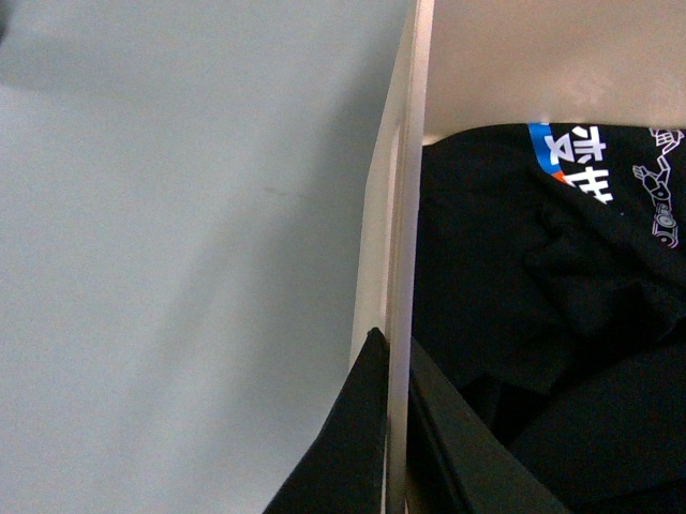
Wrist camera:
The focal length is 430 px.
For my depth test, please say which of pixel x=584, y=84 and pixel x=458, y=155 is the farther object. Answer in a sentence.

Pixel x=458, y=155 is further away.

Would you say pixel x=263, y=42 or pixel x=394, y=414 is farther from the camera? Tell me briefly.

Probably pixel x=263, y=42.

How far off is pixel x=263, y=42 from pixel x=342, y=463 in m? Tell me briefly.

roughly 0.320 metres

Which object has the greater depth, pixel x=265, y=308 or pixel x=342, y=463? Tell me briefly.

Pixel x=265, y=308.

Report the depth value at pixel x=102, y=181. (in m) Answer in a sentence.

The camera is 0.293 metres from pixel x=102, y=181.

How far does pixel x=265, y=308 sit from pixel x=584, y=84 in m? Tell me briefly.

approx 0.219 metres

